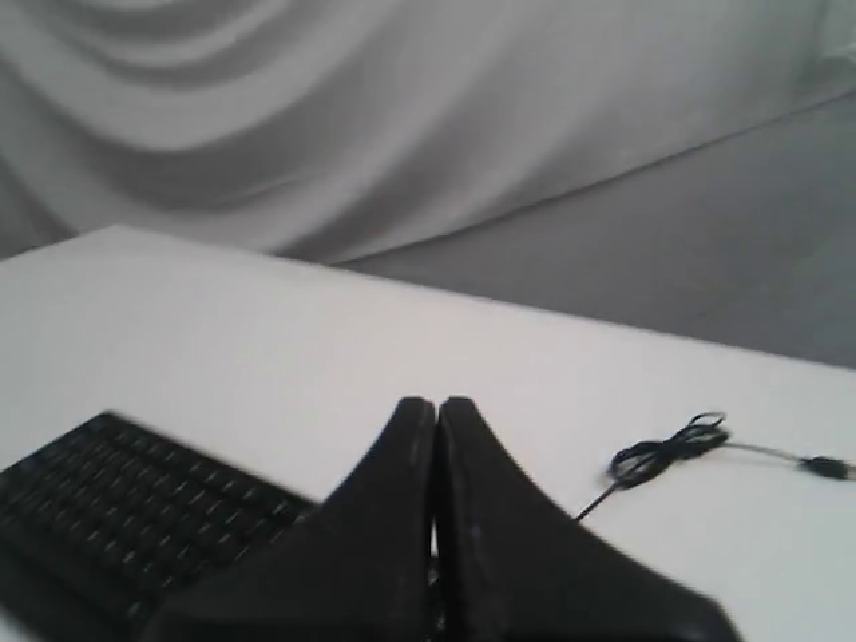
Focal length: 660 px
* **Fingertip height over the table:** 242 mm
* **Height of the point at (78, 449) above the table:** 21 mm
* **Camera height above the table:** 322 mm
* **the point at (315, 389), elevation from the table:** 0 mm
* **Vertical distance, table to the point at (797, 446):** 0 mm
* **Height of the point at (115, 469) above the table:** 22 mm
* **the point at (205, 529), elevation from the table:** 22 mm
